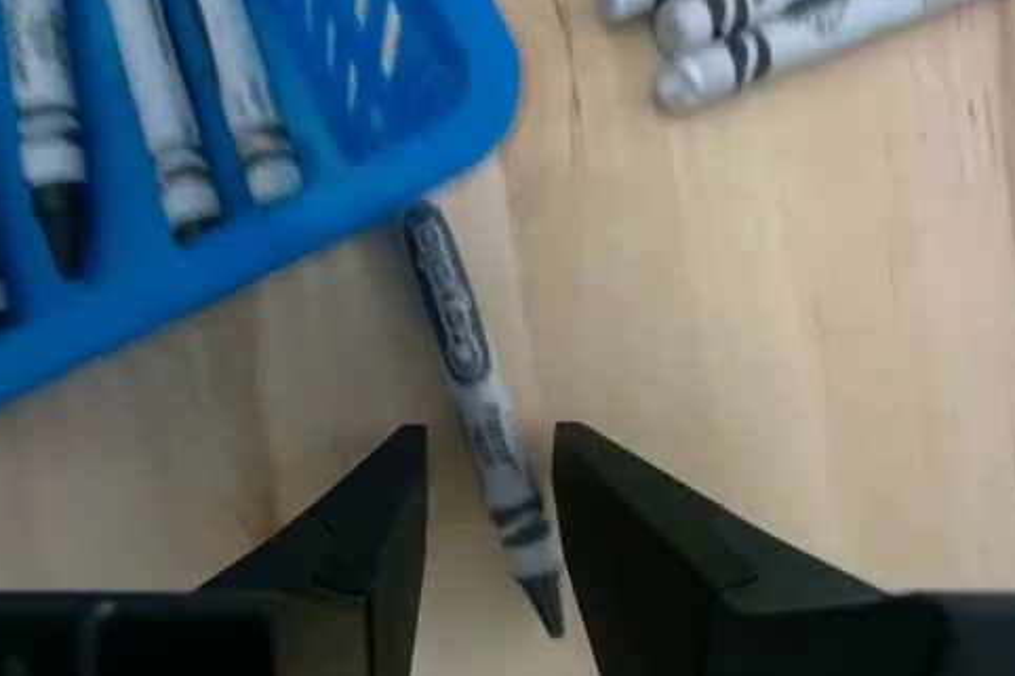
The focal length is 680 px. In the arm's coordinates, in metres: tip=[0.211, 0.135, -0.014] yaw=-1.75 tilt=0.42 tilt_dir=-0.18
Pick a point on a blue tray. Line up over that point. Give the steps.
Blue tray: at (380, 24)
Going straight down, the gripper lands at: (501, 446)
Gap right in the image ≈ -0.016 m
Gap up in the image ≈ 0.048 m
Image right, in the arm's axes = (cos(yaw), sin(yaw)) = (cos(-1.75), sin(-1.75)) = (-0.178, -0.984)
Image up, in the arm's axes = (-sin(yaw), cos(yaw)) = (0.984, -0.178)
Move = gap right * image right + gap up * image up = -0.016 * (-0.178, -0.984) + 0.048 * (0.984, -0.178) = (0.050, 0.007) m
Target = tip + move = (0.211, 0.135) + (0.050, 0.007) = (0.261, 0.142) m
Length of the move = sqrt(0.050^2 + 0.007^2) = 0.050 m
Lined up before the move (within 0.02 m)? 0.050 >= 0.02, so no
